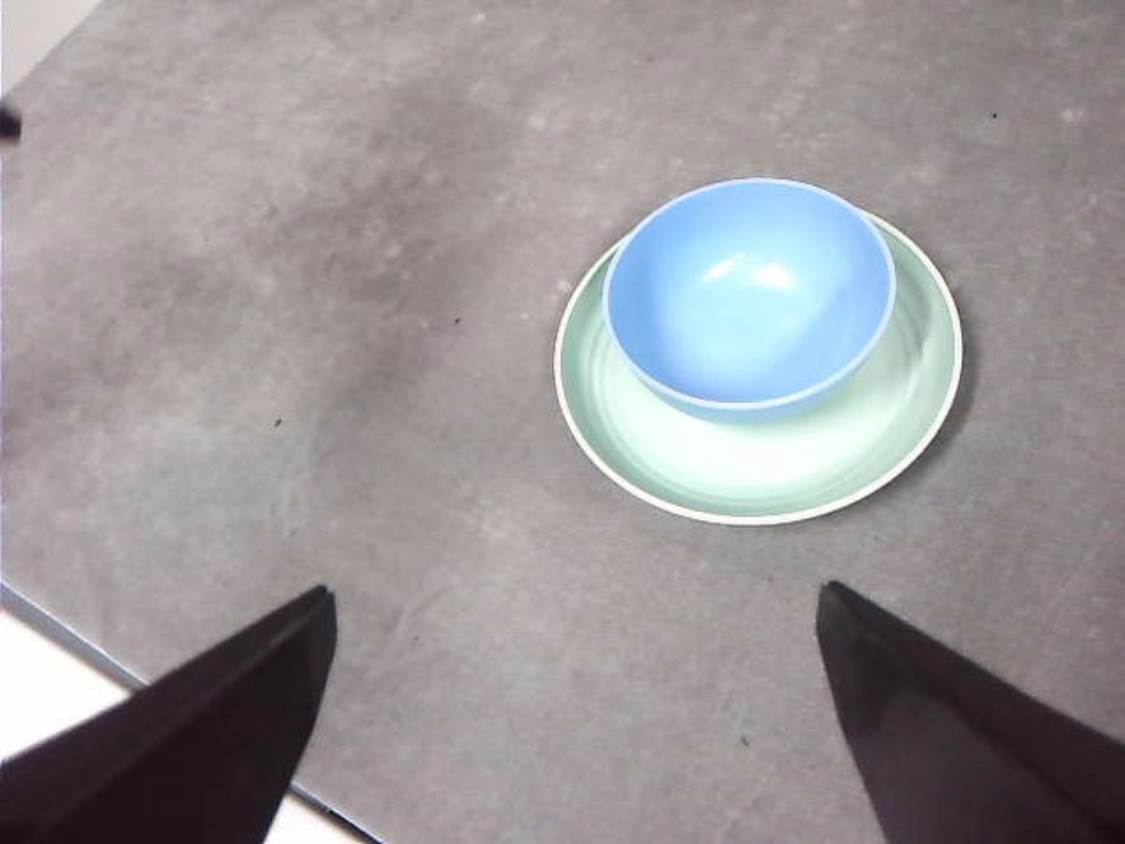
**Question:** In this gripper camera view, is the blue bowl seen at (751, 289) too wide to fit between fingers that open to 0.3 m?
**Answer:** no

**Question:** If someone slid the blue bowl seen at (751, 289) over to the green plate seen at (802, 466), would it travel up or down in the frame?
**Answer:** down

